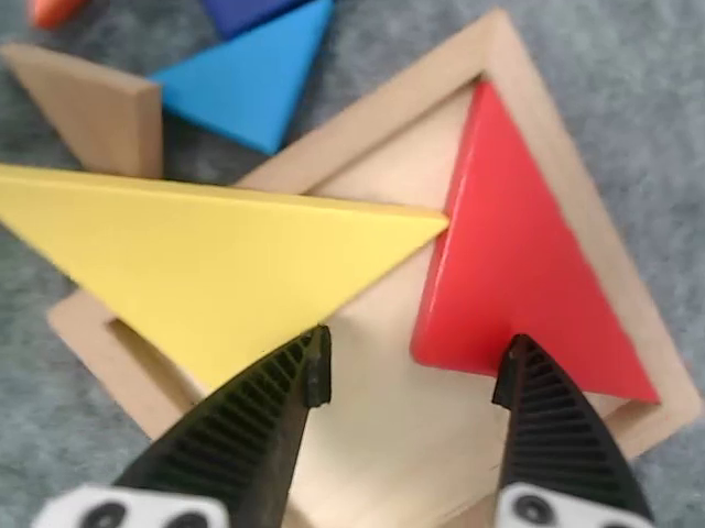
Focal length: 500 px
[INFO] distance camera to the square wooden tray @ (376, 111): 114 mm
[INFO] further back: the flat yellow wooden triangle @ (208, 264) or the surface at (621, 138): the surface at (621, 138)
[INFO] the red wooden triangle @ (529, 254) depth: 125 mm
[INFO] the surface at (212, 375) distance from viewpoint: 123 mm
